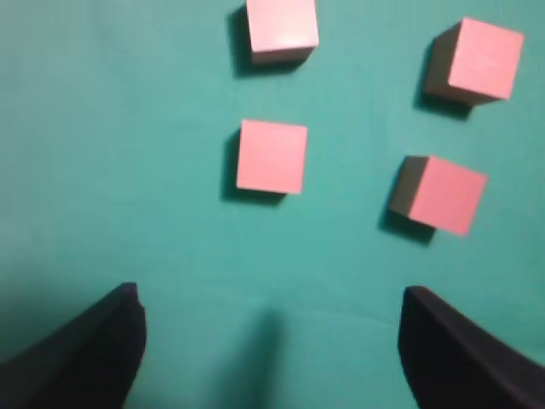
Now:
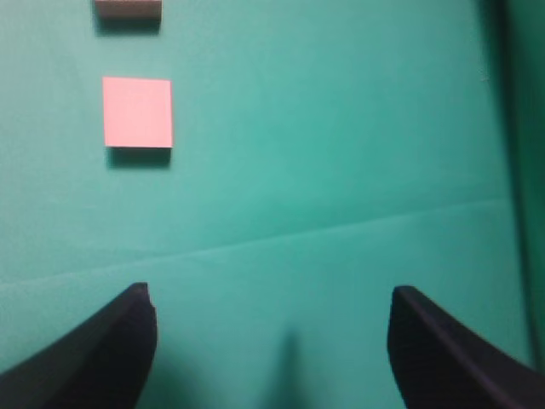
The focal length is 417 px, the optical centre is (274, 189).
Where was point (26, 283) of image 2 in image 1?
[272, 305]
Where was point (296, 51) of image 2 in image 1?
out of view
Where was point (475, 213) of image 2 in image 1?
out of view
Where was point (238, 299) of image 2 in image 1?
hidden
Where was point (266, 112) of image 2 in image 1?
[530, 219]
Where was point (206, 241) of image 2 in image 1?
hidden
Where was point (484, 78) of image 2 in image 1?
out of view
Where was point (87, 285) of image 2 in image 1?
[318, 325]
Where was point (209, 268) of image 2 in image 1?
hidden
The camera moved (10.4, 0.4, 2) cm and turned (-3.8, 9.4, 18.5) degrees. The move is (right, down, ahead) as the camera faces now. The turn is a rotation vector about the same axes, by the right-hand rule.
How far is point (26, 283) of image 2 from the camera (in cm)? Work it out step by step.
Same point in image 1: (272, 305)
Lens distortion: small
Without the rotation = (272, 305) rotated by (3.8, -9.4, -18.5) degrees = (237, 282)
Parallax in x = 237 - 26 = 211 px
Pixels from centre = 237 - 274 = -37 px
Depth = (focal length * move right - pixels from centre * move ahead) / parallax = (417 * 10.4 - (-37) * 2) / 211 = (4336.8 - (-74)) / 211 = 4410.8 / 211 = 20.9 cm
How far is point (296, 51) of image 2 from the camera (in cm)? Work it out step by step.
Same point in image 1: out of view, so can't triangulate
Estimated depth ~ 23.9 cm
